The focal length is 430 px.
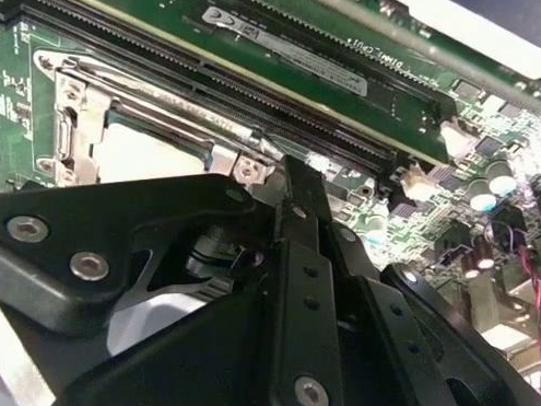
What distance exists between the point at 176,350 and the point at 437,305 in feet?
0.234

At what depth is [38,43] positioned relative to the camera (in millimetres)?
151

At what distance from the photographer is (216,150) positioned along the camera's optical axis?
6.40 inches

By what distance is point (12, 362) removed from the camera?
68 mm

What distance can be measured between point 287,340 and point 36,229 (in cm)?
4.6

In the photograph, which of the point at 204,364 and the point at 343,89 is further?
the point at 343,89

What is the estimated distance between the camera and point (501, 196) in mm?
154

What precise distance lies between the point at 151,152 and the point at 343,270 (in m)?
0.094

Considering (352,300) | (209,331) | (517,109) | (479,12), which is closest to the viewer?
(479,12)

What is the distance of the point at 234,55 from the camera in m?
0.108

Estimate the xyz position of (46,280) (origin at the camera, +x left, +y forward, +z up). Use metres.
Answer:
(0.034, 0.065, -0.012)

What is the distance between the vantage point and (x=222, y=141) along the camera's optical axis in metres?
0.162

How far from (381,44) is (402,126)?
0.029 metres

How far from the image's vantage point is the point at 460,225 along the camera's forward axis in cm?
17.0

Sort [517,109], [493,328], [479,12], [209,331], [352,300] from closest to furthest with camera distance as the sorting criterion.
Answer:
[479,12] → [209,331] → [352,300] → [517,109] → [493,328]

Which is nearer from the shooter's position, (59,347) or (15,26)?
(59,347)

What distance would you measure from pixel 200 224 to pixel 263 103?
0.206ft

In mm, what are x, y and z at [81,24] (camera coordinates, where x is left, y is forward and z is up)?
(63, 141, 59)

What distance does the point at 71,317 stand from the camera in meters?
0.067

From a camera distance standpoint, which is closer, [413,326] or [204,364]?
[204,364]

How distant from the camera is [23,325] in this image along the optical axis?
2.66 inches

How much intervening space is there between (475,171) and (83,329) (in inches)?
5.36

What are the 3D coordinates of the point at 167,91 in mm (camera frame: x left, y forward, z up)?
(36, 151, 39)
